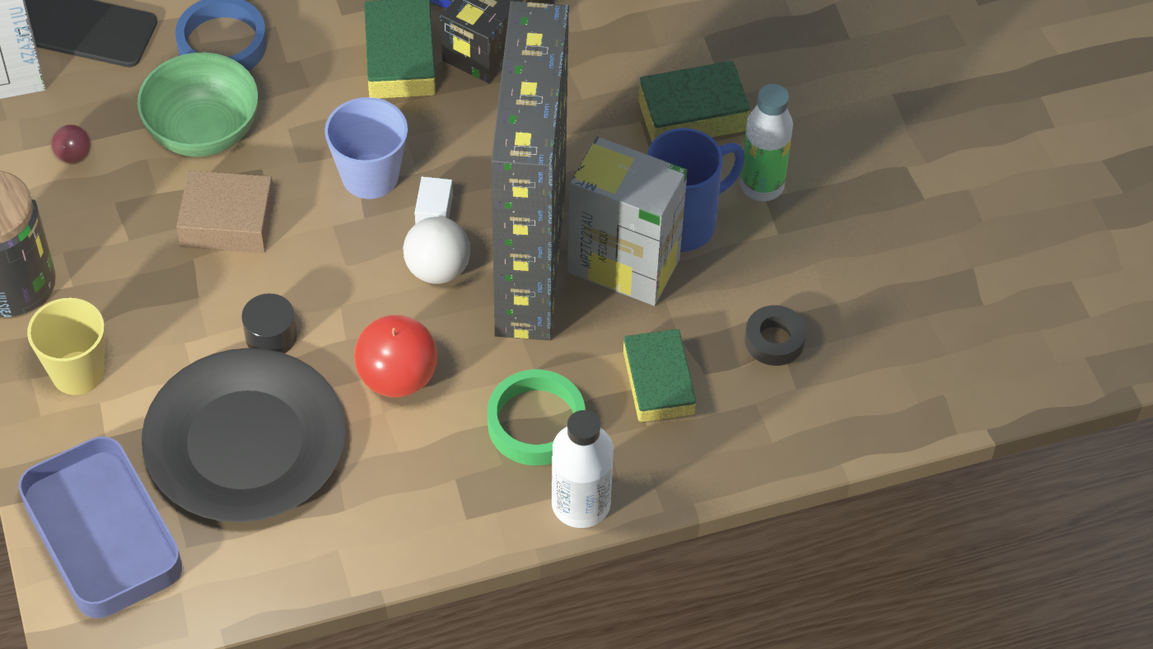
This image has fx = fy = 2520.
Question: Please report the distance between the lens and the box seen at (625, 220). Use meters. Leave out the unit.
Answer: 2.41

Question: Work out how far the spot at pixel (683, 270) is from the camera's viewpoint. Use meters. Leave out the unit.
Answer: 2.53

Question: What's the z-distance of the sponge seen at (695, 100) from the camera? Use meters. Leave out the unit.
Answer: 2.60

Question: Depth estimate for the bottle seen at (767, 145), please. Use meters. Leave out the unit.
Answer: 2.51

Question: At what distance from the camera does the spot at pixel (925, 232) appear? Use meters. Leave out the unit.
Answer: 2.56

Question: Tell me which of the spot at pixel (135, 472) and the spot at pixel (0, 543) sits nearer to the lens.
Answer: spot at pixel (135, 472)

Question: How far from the camera would you say the spot at pixel (1003, 562) is? Use meters. Leave out the unit.
Answer: 3.18

